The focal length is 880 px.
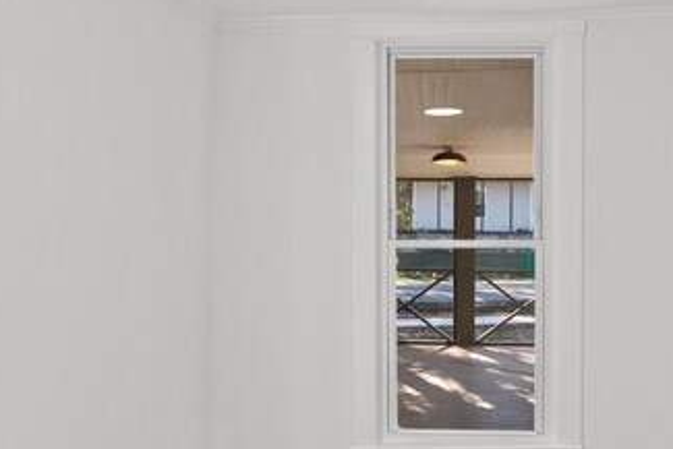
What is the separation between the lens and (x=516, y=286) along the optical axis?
162 inches

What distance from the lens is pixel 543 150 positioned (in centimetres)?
405

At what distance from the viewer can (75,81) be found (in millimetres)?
2604

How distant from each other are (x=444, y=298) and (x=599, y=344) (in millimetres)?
753

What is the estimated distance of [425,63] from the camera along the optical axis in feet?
13.7

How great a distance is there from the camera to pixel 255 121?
413 cm

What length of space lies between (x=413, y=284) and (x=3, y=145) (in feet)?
7.69

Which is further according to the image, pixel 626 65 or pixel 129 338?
pixel 626 65

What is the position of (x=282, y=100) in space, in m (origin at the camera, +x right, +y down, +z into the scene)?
(-0.24, -0.58, 4.12)

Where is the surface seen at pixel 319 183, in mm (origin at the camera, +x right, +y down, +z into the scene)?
(-72, -193, 4100)

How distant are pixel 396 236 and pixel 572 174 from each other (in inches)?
34.4

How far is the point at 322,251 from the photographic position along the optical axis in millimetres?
4107

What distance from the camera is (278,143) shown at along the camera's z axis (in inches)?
162

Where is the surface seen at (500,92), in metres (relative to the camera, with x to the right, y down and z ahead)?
(0.79, -0.64, 4.16)

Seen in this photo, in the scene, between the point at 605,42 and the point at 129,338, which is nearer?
the point at 129,338

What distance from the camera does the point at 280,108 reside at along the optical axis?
4120mm

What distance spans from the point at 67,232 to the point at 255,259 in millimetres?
1624

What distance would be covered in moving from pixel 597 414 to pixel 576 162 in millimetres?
1160

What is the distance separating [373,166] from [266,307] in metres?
0.82

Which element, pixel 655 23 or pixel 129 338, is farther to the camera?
pixel 655 23

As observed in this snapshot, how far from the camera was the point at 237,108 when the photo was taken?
414cm
